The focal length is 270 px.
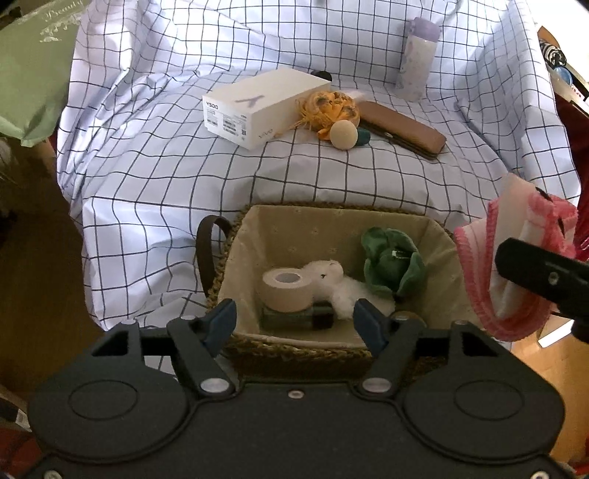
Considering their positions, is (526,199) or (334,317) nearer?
(526,199)

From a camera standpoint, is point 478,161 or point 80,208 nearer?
point 80,208

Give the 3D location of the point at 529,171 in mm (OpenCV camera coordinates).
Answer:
(345, -101, 290)

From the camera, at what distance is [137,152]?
0.310m

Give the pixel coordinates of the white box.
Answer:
(263, 107)

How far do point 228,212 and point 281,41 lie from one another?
16.69 inches

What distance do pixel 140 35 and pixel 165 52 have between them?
93 mm

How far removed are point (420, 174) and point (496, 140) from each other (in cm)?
23.1

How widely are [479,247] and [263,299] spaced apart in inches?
7.67

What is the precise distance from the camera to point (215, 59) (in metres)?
0.482

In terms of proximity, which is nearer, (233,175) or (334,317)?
(334,317)

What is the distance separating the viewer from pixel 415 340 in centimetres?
8.0

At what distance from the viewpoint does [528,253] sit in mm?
83

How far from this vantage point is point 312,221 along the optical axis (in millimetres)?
301

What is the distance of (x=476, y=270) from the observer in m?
0.115

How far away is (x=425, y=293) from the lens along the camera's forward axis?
0.282 metres

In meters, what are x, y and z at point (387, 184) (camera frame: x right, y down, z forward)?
(0.104, -0.064, 0.300)

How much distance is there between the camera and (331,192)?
0.296 meters
